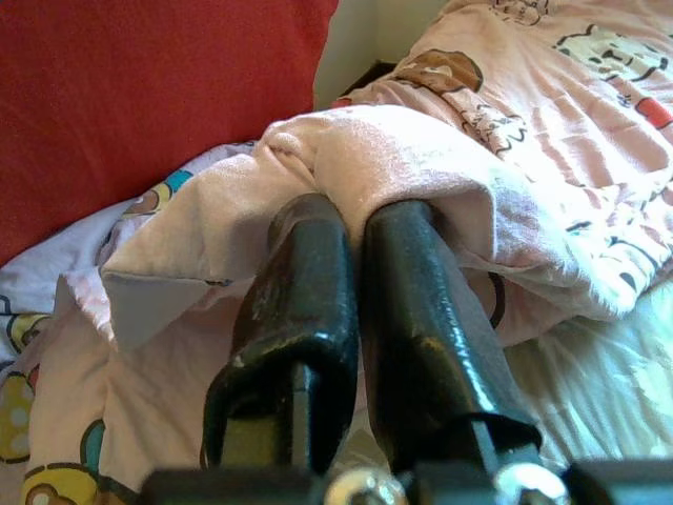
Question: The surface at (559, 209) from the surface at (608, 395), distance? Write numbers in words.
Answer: Nineteen centimetres

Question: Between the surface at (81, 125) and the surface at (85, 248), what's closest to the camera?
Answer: The surface at (81, 125)

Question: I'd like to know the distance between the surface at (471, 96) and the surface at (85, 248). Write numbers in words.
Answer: Fifty-nine centimetres

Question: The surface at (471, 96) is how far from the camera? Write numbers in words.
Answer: Sixty-seven centimetres

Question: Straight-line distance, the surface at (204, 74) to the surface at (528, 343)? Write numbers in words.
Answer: Forty-three centimetres

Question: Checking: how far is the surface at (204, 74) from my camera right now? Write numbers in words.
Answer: Forty-five centimetres

